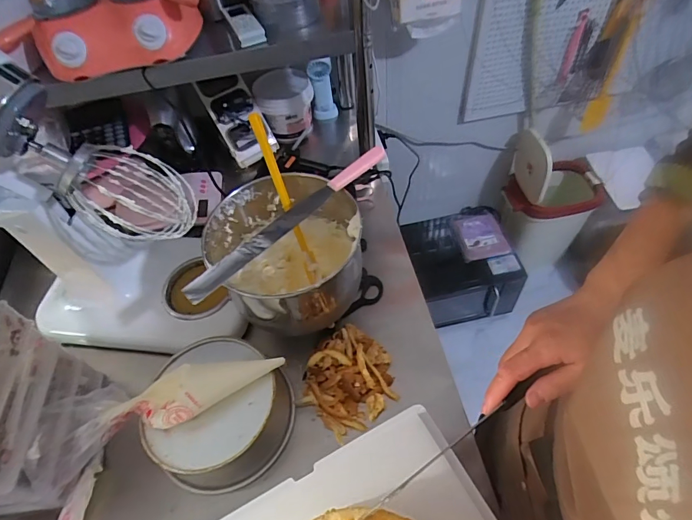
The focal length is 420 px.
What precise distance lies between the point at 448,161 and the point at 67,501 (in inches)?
47.13

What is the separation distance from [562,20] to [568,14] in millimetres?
16

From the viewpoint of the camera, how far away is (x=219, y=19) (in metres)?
0.752

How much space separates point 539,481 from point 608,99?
117.6 centimetres

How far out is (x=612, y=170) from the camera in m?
1.429

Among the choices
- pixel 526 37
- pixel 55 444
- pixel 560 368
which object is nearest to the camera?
pixel 560 368

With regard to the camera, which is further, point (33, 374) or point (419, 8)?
point (419, 8)

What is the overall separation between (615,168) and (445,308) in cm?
75.7

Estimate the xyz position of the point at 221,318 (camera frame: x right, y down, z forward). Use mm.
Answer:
(-209, 97, 708)

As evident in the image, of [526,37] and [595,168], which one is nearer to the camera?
[526,37]

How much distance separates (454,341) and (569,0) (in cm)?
100.1

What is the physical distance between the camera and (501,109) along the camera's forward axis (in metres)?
1.179

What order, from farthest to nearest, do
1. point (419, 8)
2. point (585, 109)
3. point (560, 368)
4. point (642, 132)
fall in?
point (642, 132), point (585, 109), point (419, 8), point (560, 368)

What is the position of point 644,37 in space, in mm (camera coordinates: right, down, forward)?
(800, -595, 1105)

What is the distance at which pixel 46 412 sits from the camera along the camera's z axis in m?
0.553

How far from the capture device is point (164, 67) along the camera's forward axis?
0.670 meters

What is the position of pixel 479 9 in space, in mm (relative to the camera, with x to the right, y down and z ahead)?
(301, -565, 935)

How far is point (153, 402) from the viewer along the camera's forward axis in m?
0.559

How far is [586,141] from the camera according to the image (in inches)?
52.96

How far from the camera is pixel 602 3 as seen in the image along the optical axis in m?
0.989

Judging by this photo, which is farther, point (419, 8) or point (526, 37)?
point (526, 37)

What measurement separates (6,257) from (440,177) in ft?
3.823

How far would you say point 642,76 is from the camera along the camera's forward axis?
1.187 meters
